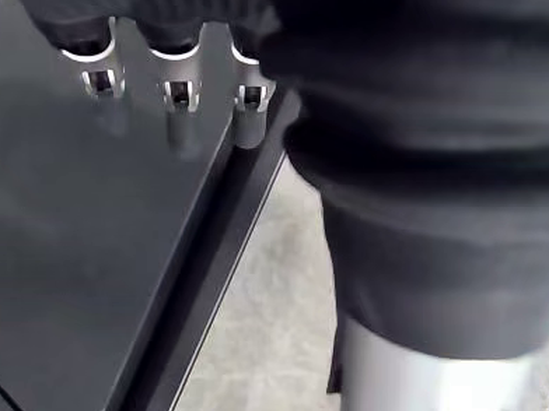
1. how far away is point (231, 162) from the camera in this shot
236 millimeters.
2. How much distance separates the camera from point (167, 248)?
242 millimeters.
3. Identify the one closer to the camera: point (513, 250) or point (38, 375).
Point (513, 250).
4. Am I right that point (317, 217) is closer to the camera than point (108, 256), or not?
Yes.
